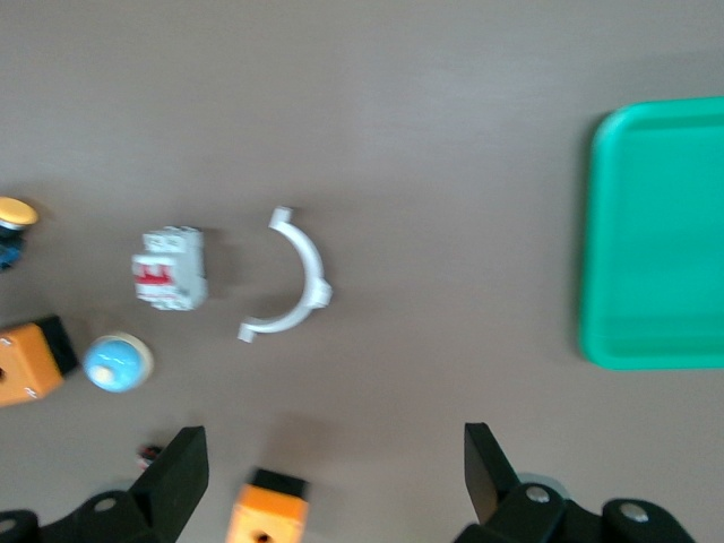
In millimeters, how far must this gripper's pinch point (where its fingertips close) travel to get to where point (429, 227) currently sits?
319

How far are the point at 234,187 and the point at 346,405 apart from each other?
0.28 meters

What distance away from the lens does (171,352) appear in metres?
0.51

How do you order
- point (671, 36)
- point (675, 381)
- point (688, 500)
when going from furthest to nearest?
point (688, 500), point (675, 381), point (671, 36)

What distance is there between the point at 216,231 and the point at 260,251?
5.1cm

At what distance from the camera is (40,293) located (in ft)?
1.63

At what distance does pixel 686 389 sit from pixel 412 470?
0.33m

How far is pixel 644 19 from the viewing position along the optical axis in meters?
0.39

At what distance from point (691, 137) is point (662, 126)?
0.113 feet

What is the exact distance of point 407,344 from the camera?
0.49 metres

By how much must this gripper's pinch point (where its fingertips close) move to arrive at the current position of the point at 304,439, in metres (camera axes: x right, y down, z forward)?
(-0.062, 0.142, 0.366)

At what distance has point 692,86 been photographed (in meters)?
0.41

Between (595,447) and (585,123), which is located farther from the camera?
(595,447)

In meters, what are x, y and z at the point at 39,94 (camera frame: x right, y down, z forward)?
(-0.330, -0.181, 0.439)

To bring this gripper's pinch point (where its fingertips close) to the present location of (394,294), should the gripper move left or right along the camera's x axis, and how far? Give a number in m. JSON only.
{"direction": "right", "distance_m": 0.043}

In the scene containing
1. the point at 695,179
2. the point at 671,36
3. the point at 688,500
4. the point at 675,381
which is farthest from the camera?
the point at 688,500

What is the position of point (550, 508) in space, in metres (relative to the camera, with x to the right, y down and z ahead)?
(0.042, 0.054, 0.099)

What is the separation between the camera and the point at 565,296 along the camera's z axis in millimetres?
466

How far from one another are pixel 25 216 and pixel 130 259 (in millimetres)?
111

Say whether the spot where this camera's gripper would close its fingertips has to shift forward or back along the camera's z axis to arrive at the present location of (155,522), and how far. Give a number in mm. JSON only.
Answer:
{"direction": "back", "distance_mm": 51}

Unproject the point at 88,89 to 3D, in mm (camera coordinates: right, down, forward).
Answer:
(-277, -184, 436)

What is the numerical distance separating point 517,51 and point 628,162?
0.504 feet

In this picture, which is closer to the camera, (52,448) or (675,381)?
(675,381)

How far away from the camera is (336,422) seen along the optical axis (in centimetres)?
52.2

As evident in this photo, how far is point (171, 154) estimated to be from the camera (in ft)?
1.47

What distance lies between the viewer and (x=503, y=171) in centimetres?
43.6

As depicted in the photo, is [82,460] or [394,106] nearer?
[394,106]
